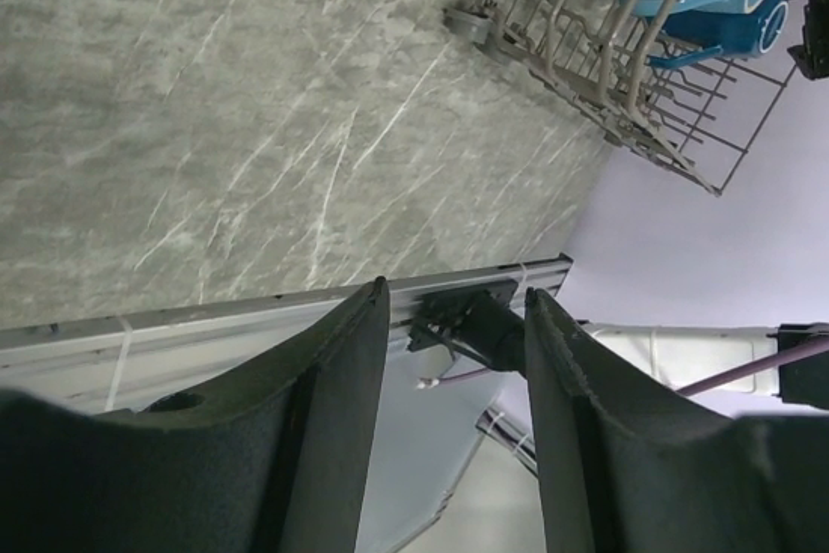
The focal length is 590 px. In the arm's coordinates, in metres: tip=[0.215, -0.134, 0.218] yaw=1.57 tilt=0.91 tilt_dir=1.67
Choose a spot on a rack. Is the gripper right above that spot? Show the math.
Rack: at (540, 18)
Spot straight below the gripper: (67, 39)
Offset right in the picture ≈ 0.337 m
Offset up in the picture ≈ -0.118 m, ignoring height (the point only appears above the landing spot because of the viewpoint)
Picture right, in the arm's axes = (cos(yaw), sin(yaw)) = (cos(1.57), sin(1.57)) = (0.001, 1.000)
Picture up, in the arm's axes = (-sin(yaw), cos(yaw)) = (-1.000, 0.001)
Move = offset right × picture right + offset up × picture up = 0.337 × (0.001, 1.000) + (-0.118) × (-1.000, 0.001) = (0.118, 0.337) m
New position = tip + move = (0.215, -0.134) + (0.118, 0.337) = (0.333, 0.203) m
Length of the move = √(0.118² + 0.337²) = 0.357 m
Lined up (within 0.02 m)? 0.357 ≥ 0.02, so no
